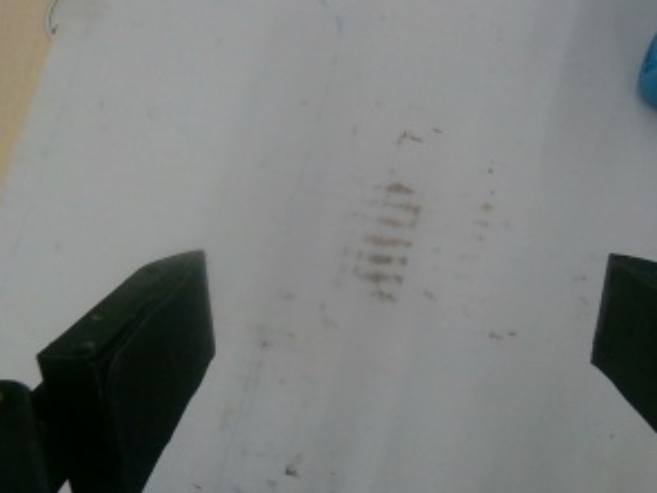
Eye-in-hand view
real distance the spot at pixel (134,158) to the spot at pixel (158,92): 4.9cm
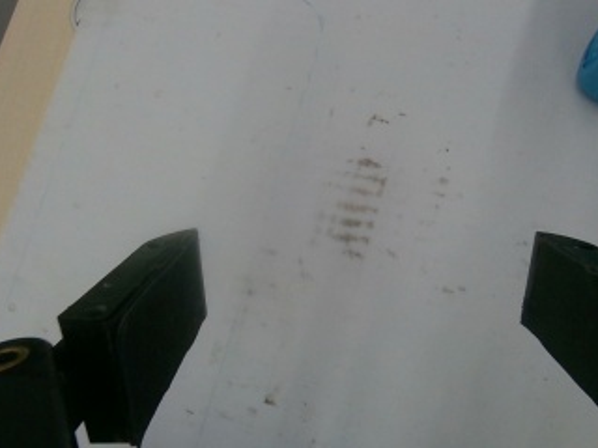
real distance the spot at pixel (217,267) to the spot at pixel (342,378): 11.7cm
